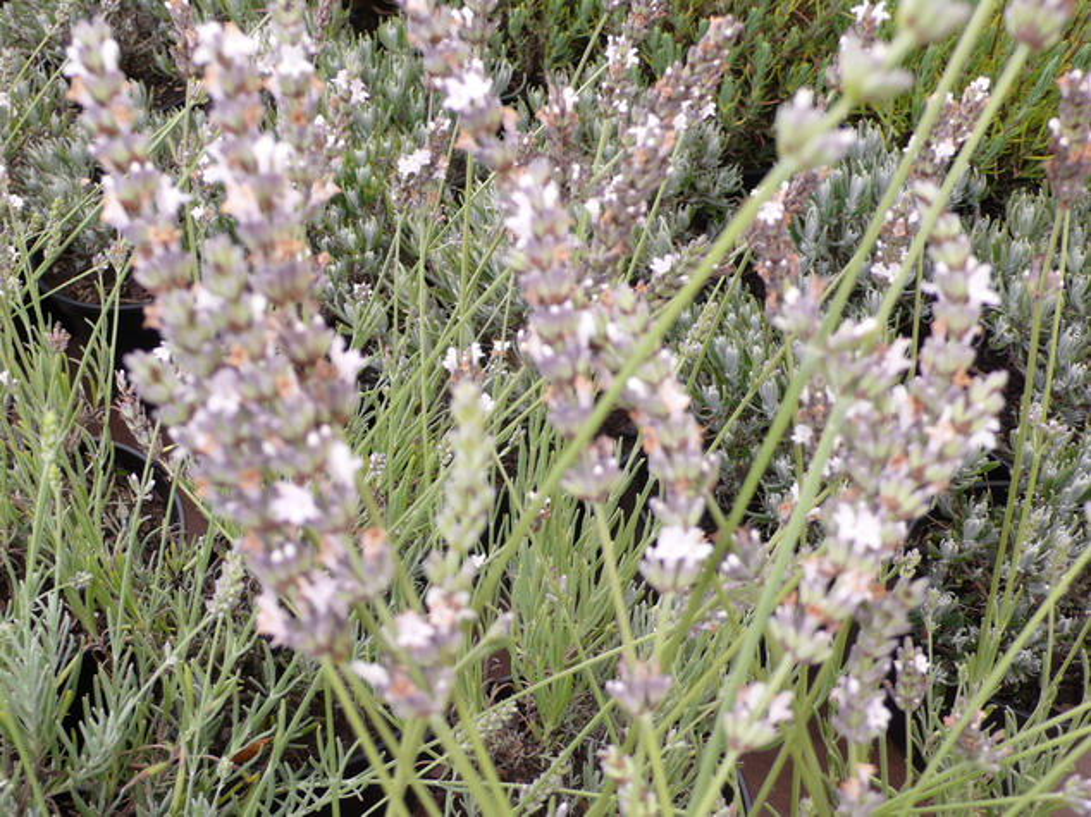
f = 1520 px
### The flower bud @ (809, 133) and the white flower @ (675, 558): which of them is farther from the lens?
the white flower

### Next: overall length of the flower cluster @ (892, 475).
78 mm

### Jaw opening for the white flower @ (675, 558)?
11 mm

